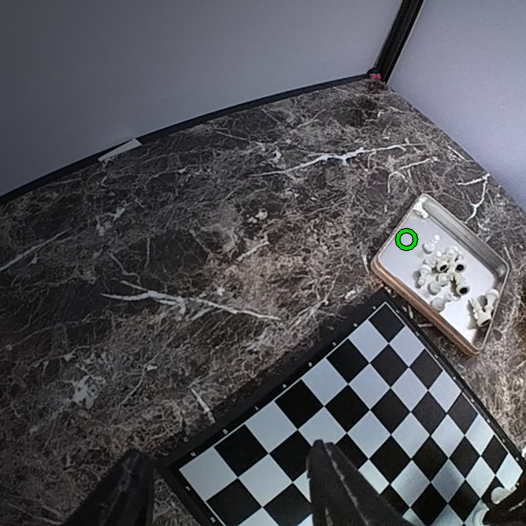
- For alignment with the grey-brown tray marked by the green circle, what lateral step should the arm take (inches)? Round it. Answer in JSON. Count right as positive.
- {"right_in": 9}
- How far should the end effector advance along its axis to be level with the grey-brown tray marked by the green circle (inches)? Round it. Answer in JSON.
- {"result_in": 14}
